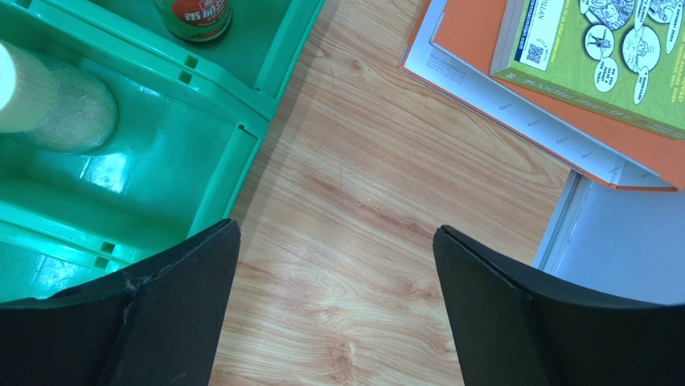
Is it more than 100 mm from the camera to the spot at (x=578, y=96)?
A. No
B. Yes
B
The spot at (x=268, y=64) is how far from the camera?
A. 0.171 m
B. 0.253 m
B
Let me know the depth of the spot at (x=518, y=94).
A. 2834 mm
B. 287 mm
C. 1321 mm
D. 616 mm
B
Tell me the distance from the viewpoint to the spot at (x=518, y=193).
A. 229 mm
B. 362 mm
B
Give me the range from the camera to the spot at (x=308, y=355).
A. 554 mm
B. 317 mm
B
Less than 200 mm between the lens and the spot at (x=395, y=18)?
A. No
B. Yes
A
